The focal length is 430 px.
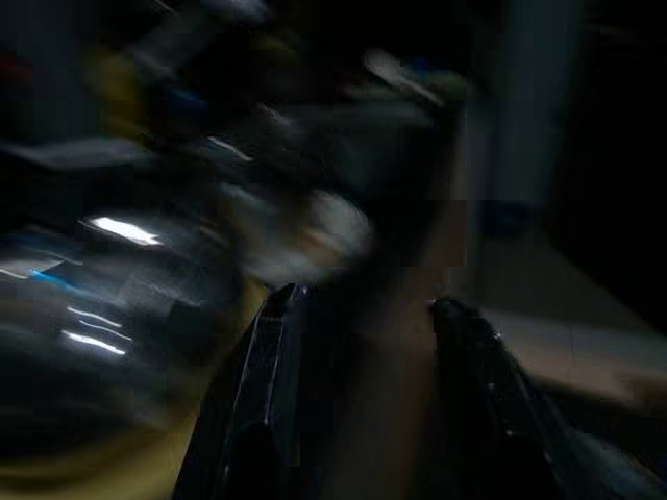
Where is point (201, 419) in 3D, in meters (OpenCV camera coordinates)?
(-0.023, 0.029, 0.069)

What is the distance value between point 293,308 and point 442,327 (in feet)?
0.12

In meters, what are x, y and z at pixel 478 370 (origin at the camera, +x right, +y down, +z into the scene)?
(0.025, 0.022, 0.075)

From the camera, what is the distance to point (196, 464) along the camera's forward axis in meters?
0.06

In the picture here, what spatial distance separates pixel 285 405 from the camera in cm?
6.9

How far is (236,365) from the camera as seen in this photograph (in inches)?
2.98

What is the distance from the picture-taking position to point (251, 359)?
7.6 cm

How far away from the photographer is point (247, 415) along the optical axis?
6.5 cm

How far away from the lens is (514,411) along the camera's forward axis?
0.224 ft

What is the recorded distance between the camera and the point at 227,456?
62 millimetres

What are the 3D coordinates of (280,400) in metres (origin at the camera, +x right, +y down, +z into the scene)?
(-0.009, 0.025, 0.069)

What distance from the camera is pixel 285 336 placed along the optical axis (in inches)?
3.20

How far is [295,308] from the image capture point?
91 millimetres

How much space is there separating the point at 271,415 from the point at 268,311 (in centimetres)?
2.8
